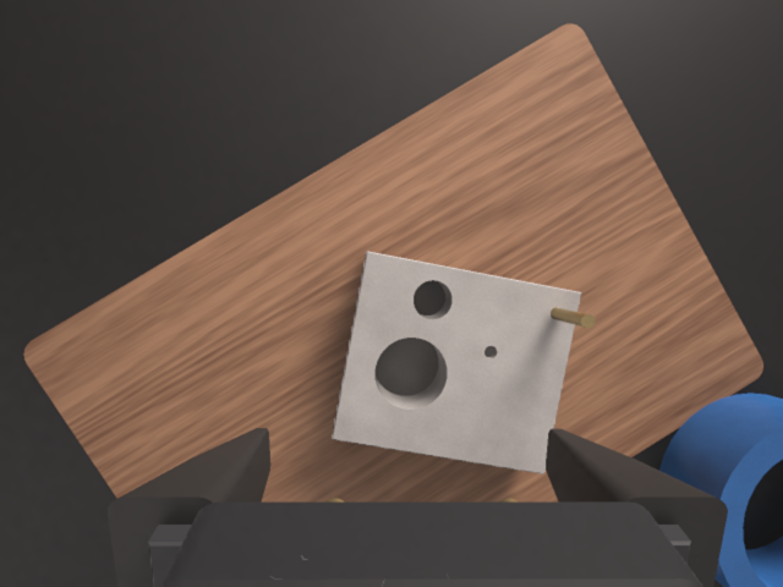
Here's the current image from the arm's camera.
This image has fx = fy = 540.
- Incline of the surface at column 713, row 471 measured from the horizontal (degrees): 90
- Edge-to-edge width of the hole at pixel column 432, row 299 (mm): 19
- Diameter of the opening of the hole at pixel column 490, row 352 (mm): 6
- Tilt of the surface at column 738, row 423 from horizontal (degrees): 90
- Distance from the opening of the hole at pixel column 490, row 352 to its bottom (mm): 4
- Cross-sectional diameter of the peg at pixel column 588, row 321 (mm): 6
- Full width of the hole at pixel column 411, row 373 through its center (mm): 35
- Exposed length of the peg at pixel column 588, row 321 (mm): 36
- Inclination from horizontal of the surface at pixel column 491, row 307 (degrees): 0
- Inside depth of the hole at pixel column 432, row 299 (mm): 20
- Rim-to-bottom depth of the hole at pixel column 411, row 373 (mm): 27
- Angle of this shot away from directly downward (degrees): 5
